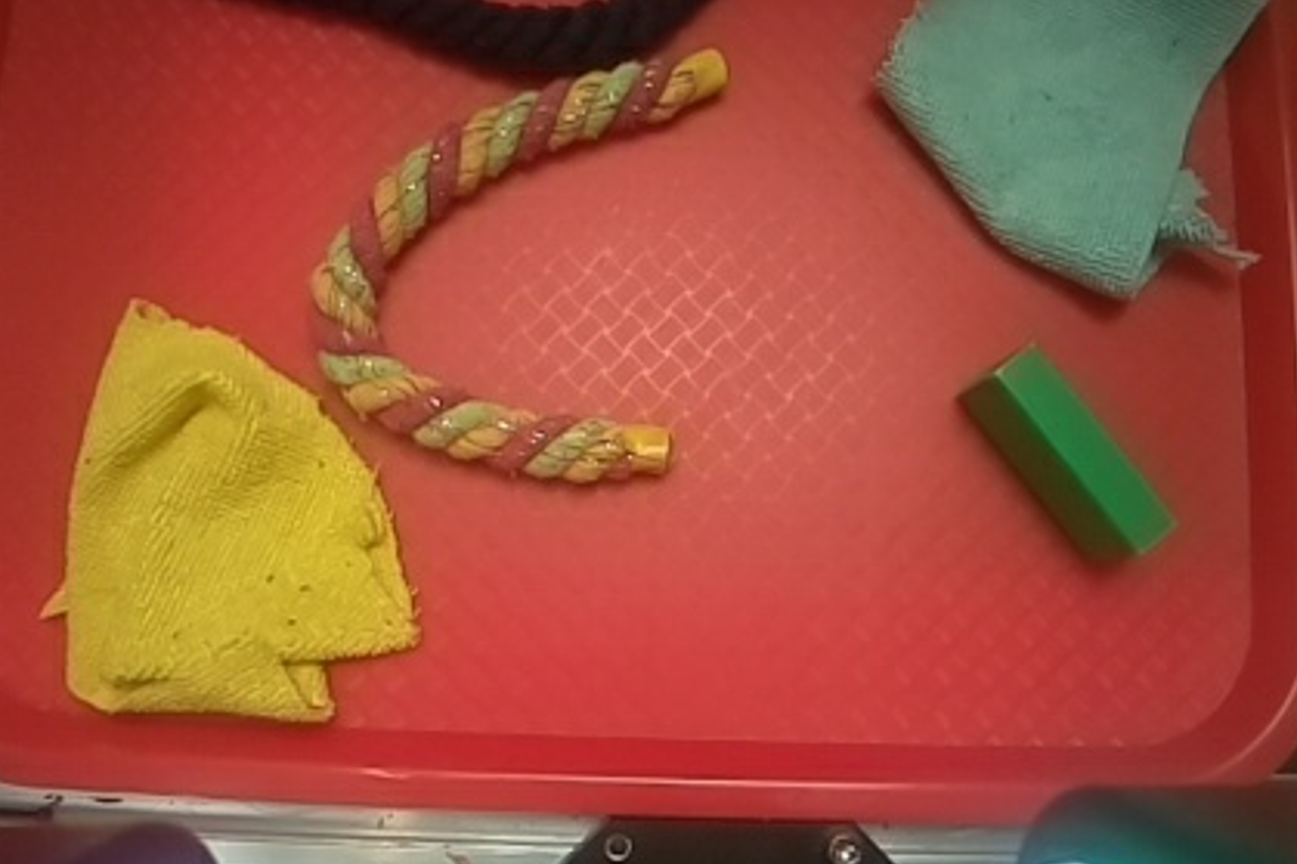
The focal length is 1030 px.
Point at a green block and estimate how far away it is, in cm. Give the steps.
Position in the image: (1066, 453)
Edges: (995, 370), (1142, 554)
Apparent size = √((1142 - 995)² + (554 - 370)²) = 236 px
True size ≈ 6.0 cm
Distance = focal length · true size / apparent size = 1030 · 6.0 / 236 = 26.2 cm
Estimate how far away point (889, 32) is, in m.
0.298
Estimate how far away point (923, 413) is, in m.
0.288
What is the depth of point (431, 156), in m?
0.286
